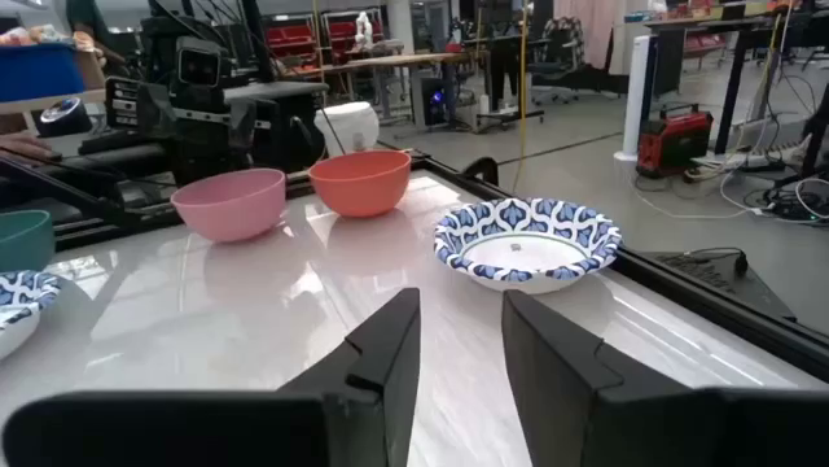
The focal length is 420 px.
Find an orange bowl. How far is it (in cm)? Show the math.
Pixel: (358, 180)
Edge pixels: (312, 184), (407, 184)
Size in pixels = 407 - 312 = 95 px
True size: about 13.3 cm
Distance from the camera = focal length * true size / size in pixels = 420 * 13.3 / 95 = 58.8 cm
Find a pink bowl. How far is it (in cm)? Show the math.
Pixel: (228, 205)
Edge pixels: (180, 215), (283, 198)
Size in pixels = sqrt((283 - 180)^2 + (215 - 198)^2) = 104 px
True size: about 13.2 cm
Distance from the camera = focal length * true size / size in pixels = 420 * 13.2 / 104 = 53.3 cm
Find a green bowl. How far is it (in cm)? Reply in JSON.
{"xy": [27, 234], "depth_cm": 51.4}
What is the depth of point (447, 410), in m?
0.279
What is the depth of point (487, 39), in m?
3.902
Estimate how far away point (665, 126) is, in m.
2.501
